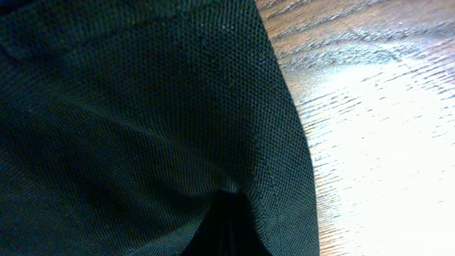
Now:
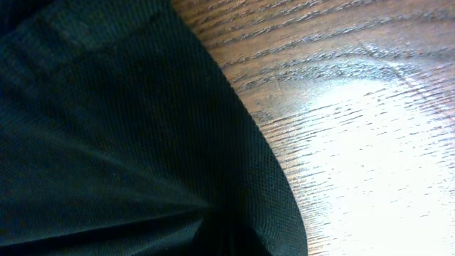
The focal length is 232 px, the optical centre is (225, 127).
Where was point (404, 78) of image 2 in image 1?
[401, 60]
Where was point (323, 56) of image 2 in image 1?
[312, 45]
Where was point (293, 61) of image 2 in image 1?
[282, 54]
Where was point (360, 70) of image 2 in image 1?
[353, 56]
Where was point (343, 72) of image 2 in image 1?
[334, 60]
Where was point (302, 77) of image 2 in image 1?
[293, 69]
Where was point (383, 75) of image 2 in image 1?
[378, 58]
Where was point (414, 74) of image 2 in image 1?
[411, 54]
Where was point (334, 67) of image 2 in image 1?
[325, 56]
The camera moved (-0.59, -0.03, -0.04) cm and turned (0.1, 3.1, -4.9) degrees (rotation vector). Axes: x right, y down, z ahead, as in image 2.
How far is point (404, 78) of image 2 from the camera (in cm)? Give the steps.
In image 1: (401, 60)
Lens distortion: small
Corrected for the turn = (401, 60) rotated by (-0.1, -3.1, 4.9) degrees = (387, 77)
Parallax in x = 387 - 404 = -17 px
Pixels from centre = 387 - 225 = 162 px
Depth = (focal length * move right - pixels from centre * move ahead) / parallax = (232 * (-0.59) - 162 * (-0.04)) / (-17) = (-136.88 - (-6.48)) / (-17) = -130.4 / (-17) = 7.7 cm
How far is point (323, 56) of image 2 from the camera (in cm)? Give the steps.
In image 1: (312, 45)
Lens distortion: small
Corrected for the turn = (312, 45) rotated by (-0.1, -3.1, 4.9) degrees = (304, 54)
Parallax in x = 304 - 323 = -19 px
Pixels from centre = 304 - 225 = 79 px
Depth = (focal length * move right - pixels from centre * move ahead) / parallax = (232 * (-0.59) - 79 * (-0.04)) / (-19) = (-136.88 - (-3.16)) / (-19) = -133.72 / (-19) = 7.0 cm
